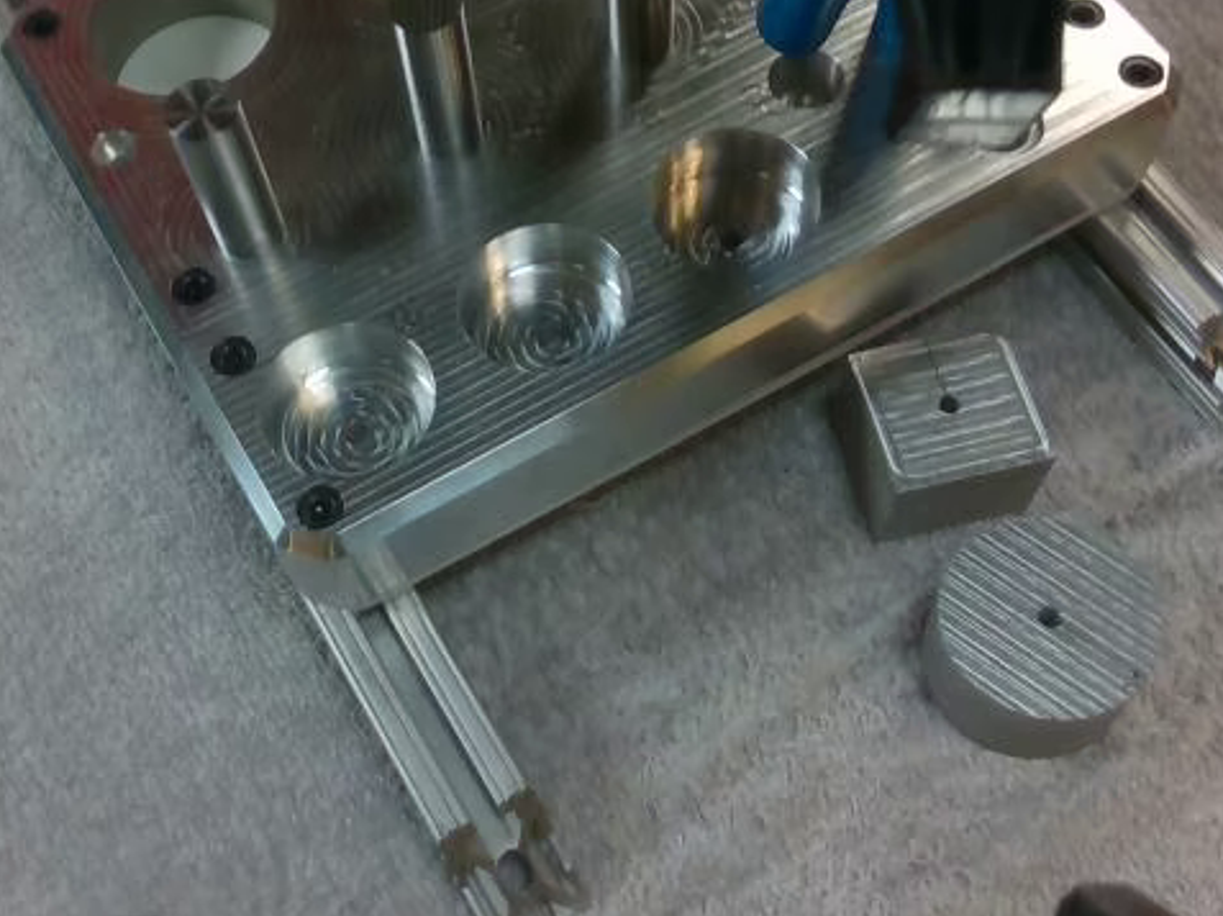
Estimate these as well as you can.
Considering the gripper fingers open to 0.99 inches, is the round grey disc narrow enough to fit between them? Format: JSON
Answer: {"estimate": false}
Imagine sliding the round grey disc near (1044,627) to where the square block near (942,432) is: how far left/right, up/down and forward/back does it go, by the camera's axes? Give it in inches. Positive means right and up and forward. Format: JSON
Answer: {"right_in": -0.7, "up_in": 1.7, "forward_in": 0.6}
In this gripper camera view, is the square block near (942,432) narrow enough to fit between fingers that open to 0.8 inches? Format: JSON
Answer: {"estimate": false}
